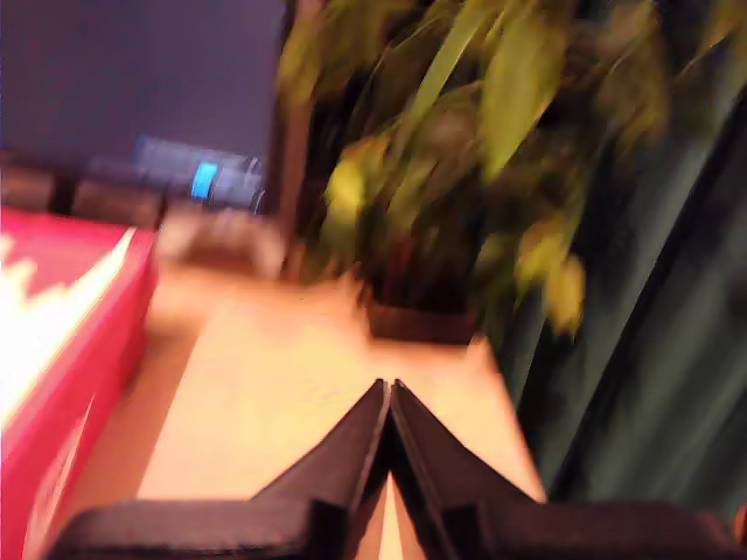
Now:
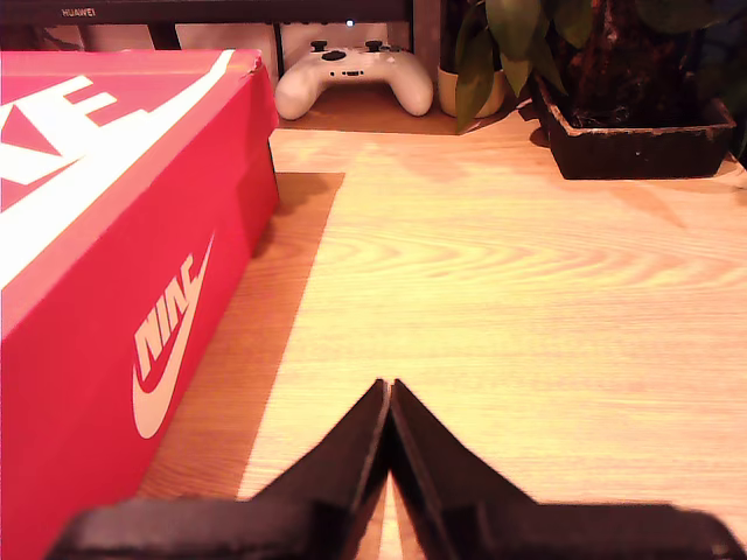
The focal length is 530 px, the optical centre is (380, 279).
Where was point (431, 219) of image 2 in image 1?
[273, 364]
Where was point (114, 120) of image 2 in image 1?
[37, 290]
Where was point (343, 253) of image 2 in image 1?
[202, 389]
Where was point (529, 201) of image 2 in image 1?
[345, 354]
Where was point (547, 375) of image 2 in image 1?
hidden
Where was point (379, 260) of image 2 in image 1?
[230, 397]
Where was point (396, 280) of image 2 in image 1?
[241, 414]
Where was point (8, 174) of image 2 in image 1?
out of view
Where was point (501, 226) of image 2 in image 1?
[323, 374]
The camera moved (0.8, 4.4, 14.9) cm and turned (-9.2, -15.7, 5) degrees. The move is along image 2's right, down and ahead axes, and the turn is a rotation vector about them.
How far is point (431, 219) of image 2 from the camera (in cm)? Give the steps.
Match in image 1: (273, 364)
Lens distortion: small
With the camera's turn undone = (273, 364) rotated by (9.2, 15.7, -5) degrees = (424, 280)
Parallax in y = 280 − 219 = 61 px
Pixels from centre = 280 − 279 = 1 px
Depth = (focal length × move down − pixels from centre × move ahead) ÷ parallax = (530 × 4.4 − 1 × 14.9) ÷ 61 = (2332 − 14.9) ÷ 61 = 2317.1 ÷ 61 = 38.0 cm
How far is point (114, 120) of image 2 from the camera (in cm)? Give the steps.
Match in image 1: (37, 290)
Lens distortion: small
With the camera's turn undone = (37, 290) rotated by (9.2, 15.7, -5) degrees = (213, 229)
Parallax in y = 229 − 120 = 109 px
Pixels from centre = 229 − 279 = -50 px
Depth = (focal length × move down − pixels from centre × move ahead) ÷ parallax = (530 × 4.4 − (-50) × 14.9) ÷ 109 = (2332 − (-745)) ÷ 109 = 3077 ÷ 109 = 28.2 cm
